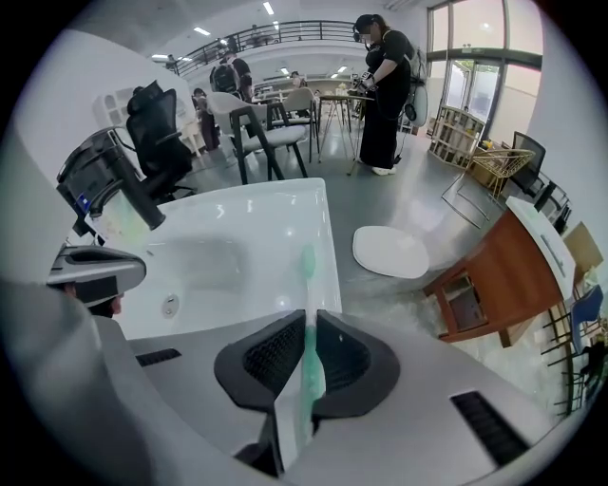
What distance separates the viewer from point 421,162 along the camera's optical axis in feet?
4.928

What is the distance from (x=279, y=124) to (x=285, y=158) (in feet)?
1.650

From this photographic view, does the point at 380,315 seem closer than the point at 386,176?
Yes

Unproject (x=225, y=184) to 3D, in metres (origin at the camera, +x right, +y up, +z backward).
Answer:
(-0.895, 0.605, -1.314)

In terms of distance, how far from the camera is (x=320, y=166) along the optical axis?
1371 mm

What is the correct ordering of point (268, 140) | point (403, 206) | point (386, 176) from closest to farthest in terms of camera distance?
point (268, 140)
point (403, 206)
point (386, 176)

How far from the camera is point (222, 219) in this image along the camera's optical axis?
20.2 cm

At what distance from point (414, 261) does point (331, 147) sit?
72.06 inches

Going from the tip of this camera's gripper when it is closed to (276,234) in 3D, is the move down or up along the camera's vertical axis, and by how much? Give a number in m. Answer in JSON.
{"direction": "up", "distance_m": 0.063}

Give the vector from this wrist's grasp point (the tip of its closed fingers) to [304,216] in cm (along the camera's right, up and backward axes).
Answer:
(-0.2, 8.7, -8.3)

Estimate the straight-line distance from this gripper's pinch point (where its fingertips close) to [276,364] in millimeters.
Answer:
44

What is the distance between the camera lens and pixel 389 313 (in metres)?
0.749

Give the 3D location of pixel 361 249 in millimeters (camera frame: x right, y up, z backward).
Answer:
(249, -34, -689)

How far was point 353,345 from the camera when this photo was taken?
64mm

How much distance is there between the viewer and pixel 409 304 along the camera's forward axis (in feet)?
2.520

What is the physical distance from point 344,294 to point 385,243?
338 millimetres

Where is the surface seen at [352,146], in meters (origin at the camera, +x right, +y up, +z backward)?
(0.591, 1.361, -1.778)

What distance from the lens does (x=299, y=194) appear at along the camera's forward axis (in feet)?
0.709

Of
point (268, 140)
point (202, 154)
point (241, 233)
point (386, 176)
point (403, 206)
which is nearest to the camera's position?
point (241, 233)

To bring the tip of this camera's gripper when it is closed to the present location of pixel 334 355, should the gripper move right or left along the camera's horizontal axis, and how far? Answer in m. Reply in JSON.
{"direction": "right", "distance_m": 0.022}

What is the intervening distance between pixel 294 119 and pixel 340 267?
4.835ft

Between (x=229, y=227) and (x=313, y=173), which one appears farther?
(x=313, y=173)

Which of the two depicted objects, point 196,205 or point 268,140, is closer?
point 196,205

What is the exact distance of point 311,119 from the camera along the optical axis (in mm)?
1151

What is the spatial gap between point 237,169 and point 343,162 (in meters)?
1.250

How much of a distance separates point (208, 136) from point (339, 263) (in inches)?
157.78

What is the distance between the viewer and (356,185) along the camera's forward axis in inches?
43.70
